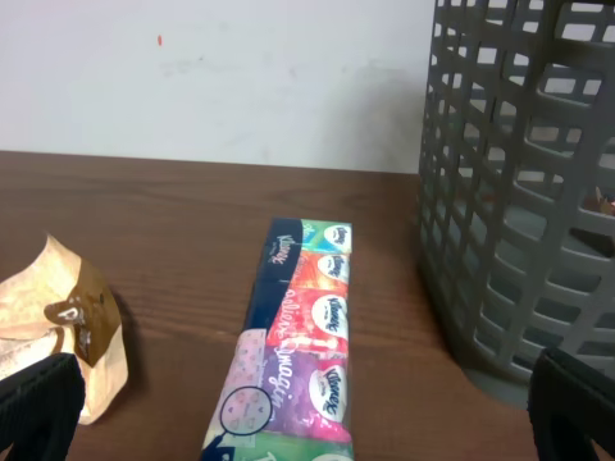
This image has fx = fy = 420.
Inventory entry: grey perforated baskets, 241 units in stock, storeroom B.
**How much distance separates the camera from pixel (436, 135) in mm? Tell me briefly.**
Maybe 344 millimeters.

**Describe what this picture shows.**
A long colourful patterned packet lies on a brown wooden surface between a crumpled beige paper item and a grey perforated basket, with a white wall behind and dark gripper tips at the lower corners.

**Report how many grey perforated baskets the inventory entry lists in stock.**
The entry lists 241 units in stock.

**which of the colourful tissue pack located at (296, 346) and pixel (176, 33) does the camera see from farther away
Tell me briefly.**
Pixel (176, 33), I'd say.

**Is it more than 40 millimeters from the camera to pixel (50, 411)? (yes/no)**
Yes

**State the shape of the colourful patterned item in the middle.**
It is a long, flat rectangle.

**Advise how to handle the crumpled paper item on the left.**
Pinch it gently by a raised edge so the thin paper doesn't tear or get crushed.

